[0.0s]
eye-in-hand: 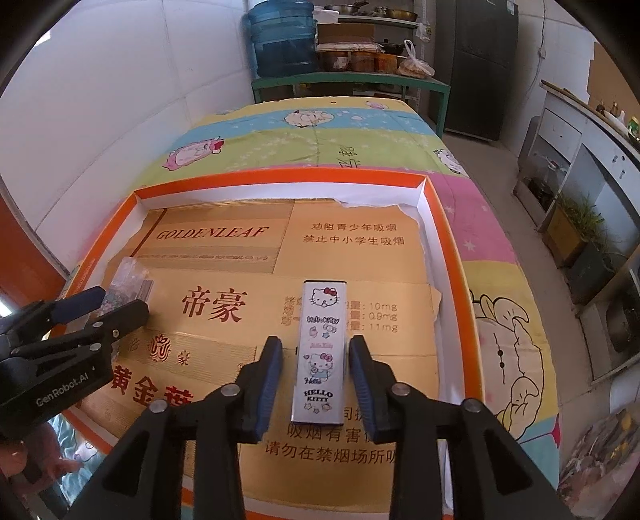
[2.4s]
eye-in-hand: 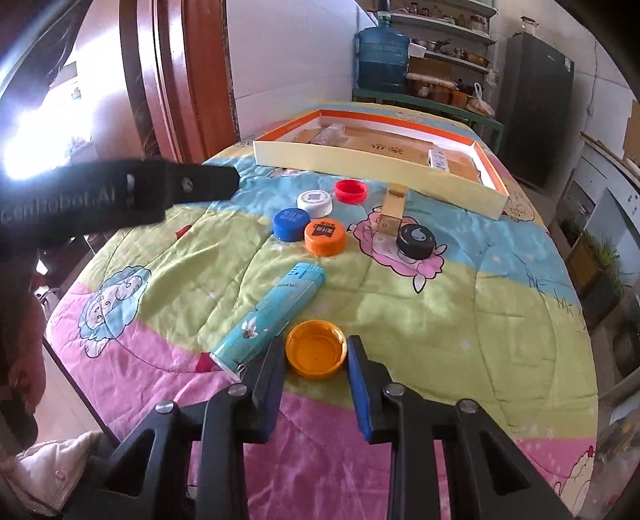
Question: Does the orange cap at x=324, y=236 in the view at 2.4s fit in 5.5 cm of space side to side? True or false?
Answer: true

